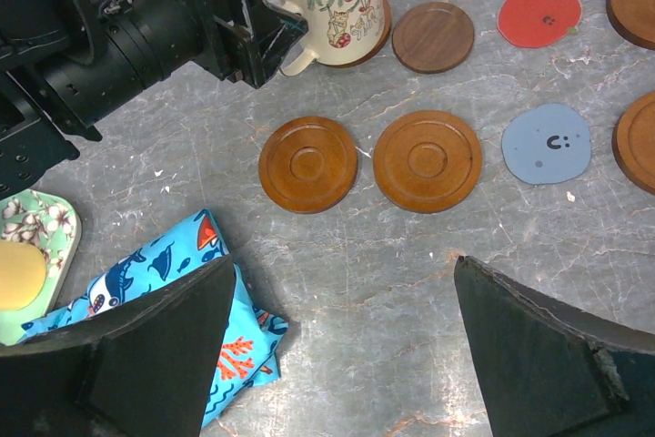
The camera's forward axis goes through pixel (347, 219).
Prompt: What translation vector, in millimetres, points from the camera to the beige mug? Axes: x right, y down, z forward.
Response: -2, -187, 394

